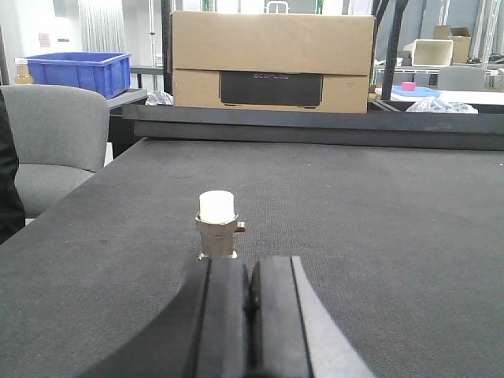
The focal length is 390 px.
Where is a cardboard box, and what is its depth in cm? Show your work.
Pixel: (272, 60)
Edge pixels: (173, 60), (370, 64)
Span in pixels = sqrt((370 - 173)**2 + (64 - 60)**2) = 197 px
Real span ~ 44.0 cm
Distance = focal length * real span / span in pixels = 390 * 44.0 / 197 = 87.1 cm
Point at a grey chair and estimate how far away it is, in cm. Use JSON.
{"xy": [51, 142], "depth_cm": 115.1}
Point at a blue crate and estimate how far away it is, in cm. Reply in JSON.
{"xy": [78, 71], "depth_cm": 138.7}
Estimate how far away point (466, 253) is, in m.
0.460
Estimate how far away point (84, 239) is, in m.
0.481
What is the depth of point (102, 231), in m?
0.502
